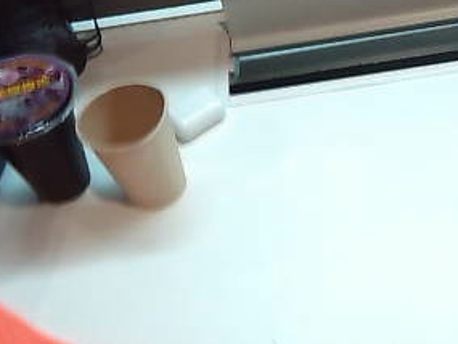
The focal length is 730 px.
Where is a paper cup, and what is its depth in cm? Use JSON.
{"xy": [127, 129], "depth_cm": 61.4}
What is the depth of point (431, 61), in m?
0.715
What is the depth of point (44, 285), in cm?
59.1
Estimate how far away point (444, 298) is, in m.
0.538
